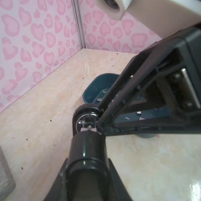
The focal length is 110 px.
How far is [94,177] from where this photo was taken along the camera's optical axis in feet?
0.210

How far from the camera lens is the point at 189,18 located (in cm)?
9.1

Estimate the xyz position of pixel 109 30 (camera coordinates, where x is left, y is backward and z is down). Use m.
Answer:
(-0.050, -0.695, -0.395)

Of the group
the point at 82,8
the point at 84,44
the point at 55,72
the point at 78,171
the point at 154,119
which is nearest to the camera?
the point at 78,171

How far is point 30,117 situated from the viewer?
40.1 cm

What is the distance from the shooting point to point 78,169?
63 millimetres

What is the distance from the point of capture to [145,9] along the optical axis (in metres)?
0.101

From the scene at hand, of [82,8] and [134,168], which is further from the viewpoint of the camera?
[82,8]

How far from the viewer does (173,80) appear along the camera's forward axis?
0.082m

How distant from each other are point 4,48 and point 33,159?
0.426 metres

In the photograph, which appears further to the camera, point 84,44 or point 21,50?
point 84,44

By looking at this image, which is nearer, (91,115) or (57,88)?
(91,115)

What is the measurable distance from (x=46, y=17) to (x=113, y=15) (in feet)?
1.984

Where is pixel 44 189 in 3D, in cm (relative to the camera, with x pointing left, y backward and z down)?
(13.2, -25.2, 19.4)

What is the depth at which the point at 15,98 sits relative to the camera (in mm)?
503

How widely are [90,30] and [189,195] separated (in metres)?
0.824

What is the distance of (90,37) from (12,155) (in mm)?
751

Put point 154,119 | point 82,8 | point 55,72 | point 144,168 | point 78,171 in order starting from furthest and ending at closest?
point 82,8 > point 55,72 > point 144,168 > point 154,119 > point 78,171

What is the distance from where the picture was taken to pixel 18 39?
45.5 cm

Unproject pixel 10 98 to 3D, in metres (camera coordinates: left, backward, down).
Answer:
(0.421, -0.483, -0.007)

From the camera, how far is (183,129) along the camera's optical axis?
0.091m

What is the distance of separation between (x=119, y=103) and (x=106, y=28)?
0.727 meters

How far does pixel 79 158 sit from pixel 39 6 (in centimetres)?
67.7
